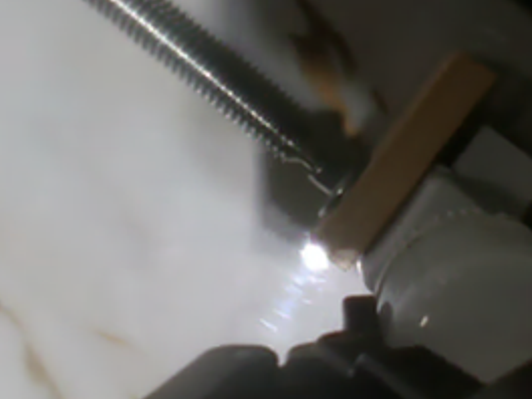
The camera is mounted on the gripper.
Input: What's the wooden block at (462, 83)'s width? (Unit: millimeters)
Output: It's about 16 millimeters across.
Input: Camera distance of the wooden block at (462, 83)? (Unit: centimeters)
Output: Roughly 27 centimeters.
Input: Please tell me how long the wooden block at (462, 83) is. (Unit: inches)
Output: Roughly 3 inches.
